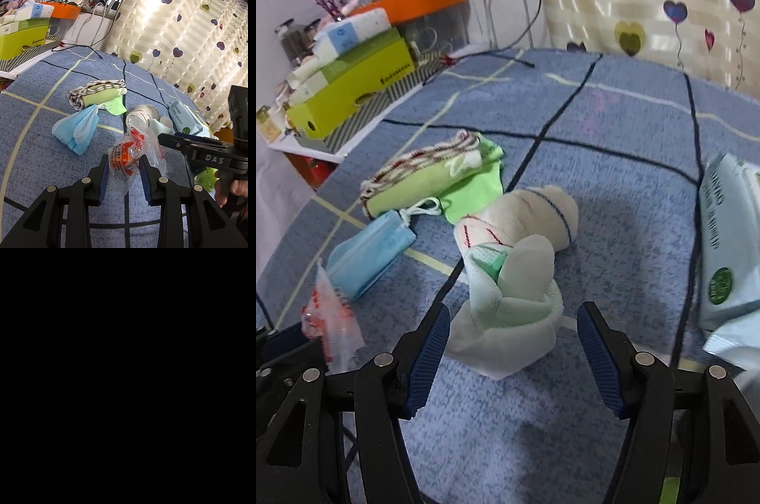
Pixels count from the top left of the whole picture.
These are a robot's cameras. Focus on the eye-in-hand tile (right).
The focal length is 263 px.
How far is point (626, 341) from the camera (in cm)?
8.6
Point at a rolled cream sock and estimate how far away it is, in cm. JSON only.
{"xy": [538, 214], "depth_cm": 15.4}
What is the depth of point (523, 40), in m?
0.513
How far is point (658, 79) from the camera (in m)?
0.311
